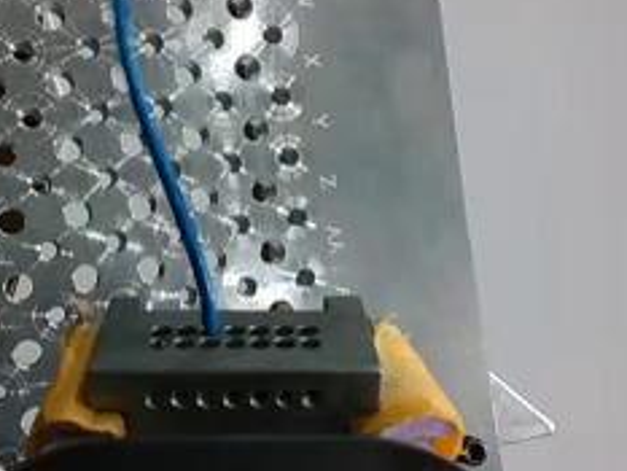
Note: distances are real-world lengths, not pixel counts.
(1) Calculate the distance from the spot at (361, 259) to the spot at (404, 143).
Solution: Roughly 42 millimeters in a straight line.
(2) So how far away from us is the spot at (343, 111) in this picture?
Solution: It's about 273 millimeters away.
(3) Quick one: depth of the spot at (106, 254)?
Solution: 242 millimeters, roughly.
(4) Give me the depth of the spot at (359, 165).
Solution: 274 millimeters.
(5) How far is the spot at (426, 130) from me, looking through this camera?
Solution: That's 283 millimeters.
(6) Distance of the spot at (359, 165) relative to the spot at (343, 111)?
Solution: About 19 millimeters apart.
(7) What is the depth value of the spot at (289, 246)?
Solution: Maybe 264 millimeters.
